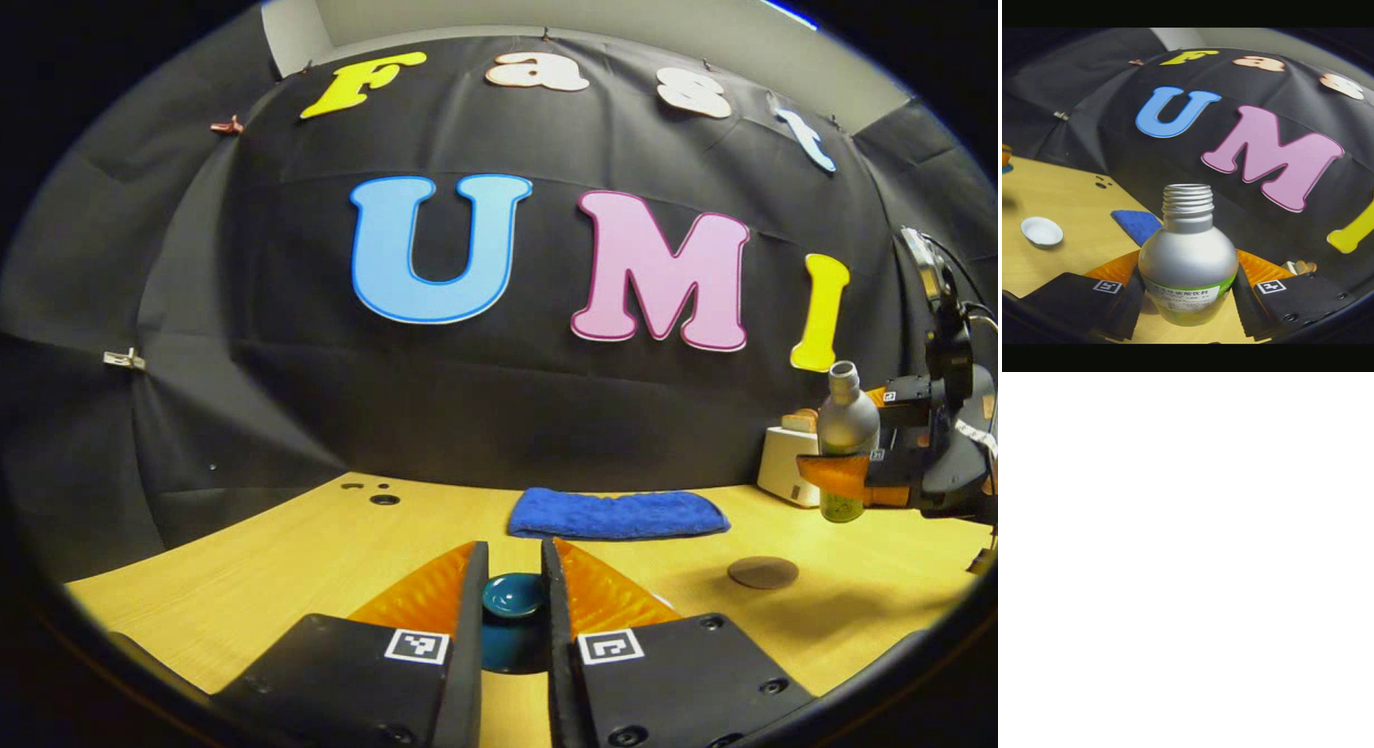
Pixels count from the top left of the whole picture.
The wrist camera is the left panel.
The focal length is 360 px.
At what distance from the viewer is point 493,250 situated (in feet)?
1.912

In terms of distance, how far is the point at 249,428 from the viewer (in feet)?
1.906

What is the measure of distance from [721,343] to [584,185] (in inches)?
16.90

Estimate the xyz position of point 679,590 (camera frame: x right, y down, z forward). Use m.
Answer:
(0.191, 0.264, 0.278)

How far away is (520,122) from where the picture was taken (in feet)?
1.839

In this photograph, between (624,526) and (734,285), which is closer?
(624,526)

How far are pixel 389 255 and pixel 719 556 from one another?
74.2 centimetres

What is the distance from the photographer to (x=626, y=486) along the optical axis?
0.636 metres

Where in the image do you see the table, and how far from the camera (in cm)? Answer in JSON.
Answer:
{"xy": [273, 572], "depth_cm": 26.2}

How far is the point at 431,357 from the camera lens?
0.614 meters

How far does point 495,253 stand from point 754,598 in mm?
674

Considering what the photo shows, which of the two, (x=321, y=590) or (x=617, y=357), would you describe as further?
(x=617, y=357)

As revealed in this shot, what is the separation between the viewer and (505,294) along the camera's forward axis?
595 mm

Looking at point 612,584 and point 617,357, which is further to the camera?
point 617,357

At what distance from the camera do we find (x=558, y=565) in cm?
10.4

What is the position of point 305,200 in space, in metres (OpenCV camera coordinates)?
(-0.398, -0.400, 0.566)

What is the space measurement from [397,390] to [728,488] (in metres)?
0.739

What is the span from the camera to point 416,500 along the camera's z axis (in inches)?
23.27
